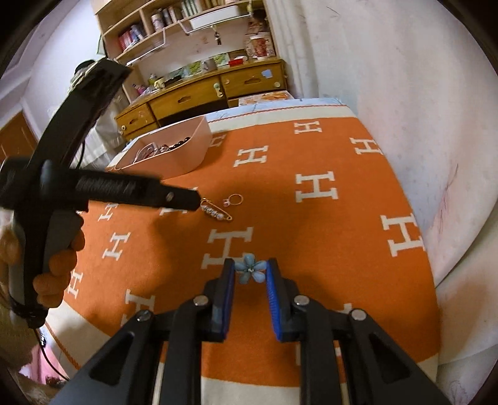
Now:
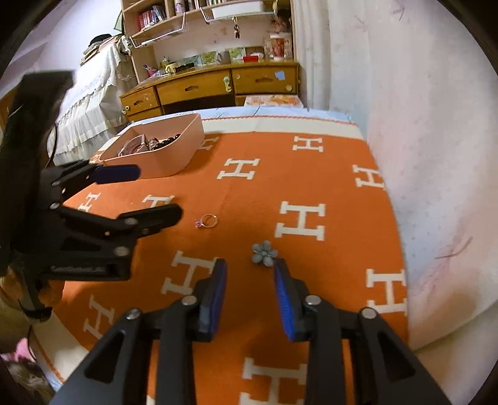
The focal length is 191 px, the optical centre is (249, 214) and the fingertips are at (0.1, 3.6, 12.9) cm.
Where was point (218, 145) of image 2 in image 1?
[227, 141]
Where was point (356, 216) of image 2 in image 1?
[361, 177]
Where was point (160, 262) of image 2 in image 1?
[196, 242]
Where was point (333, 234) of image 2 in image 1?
[345, 192]
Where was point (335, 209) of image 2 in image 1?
[342, 173]
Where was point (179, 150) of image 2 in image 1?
[194, 148]
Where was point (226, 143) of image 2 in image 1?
[234, 138]
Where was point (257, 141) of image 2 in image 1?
[262, 132]
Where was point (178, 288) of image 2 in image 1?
[218, 260]
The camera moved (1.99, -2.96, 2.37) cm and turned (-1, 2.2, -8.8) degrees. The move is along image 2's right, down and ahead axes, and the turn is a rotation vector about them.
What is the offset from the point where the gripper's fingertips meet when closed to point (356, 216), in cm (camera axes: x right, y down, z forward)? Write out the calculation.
Same point in image 1: (361, 177)
Lens distortion: too large to triangulate
Depth ~ 17.4 cm
Right of the camera ~ 10.9 cm
Down from the camera ~ 0.2 cm
Offset = (right, down, depth) - fingertips = (10.9, 0.2, 17.4) - (0.1, 3.6, 12.9) = (10.8, -3.4, 4.5) cm
Between the fingers? no
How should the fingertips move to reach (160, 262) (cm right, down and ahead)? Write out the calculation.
Same point in image 1: (196, 242)
Lens distortion: too large to triangulate
Depth ~ 16.5 cm
Right of the camera ~ -8.6 cm
Down from the camera ~ 4.6 cm
Offset = (right, down, depth) - fingertips = (-8.6, 4.6, 16.5) - (0.1, 3.6, 12.9) = (-8.7, 1.0, 3.6) cm
Between the fingers? no
